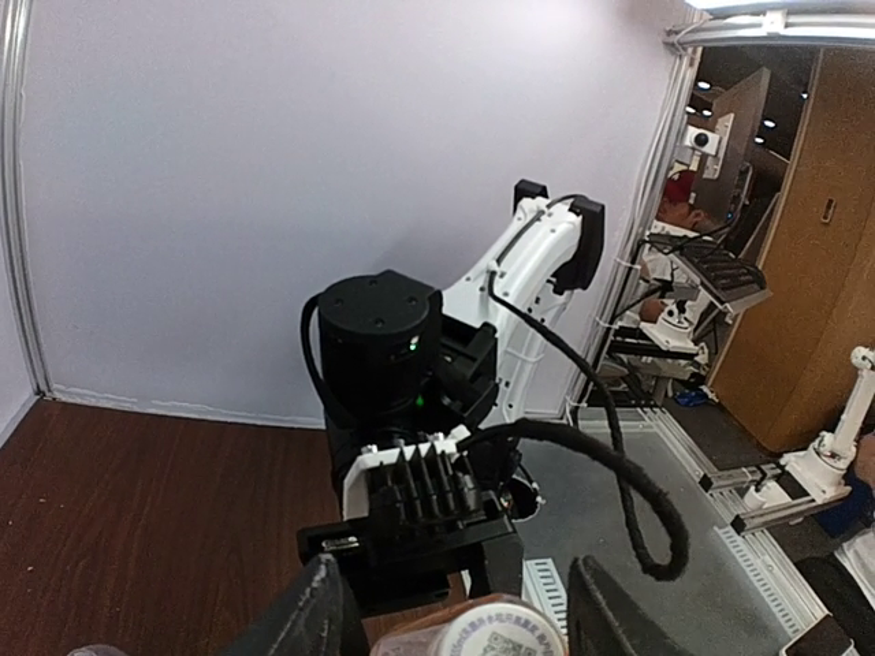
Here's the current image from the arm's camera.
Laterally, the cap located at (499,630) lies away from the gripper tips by 1.0 centimeters right.
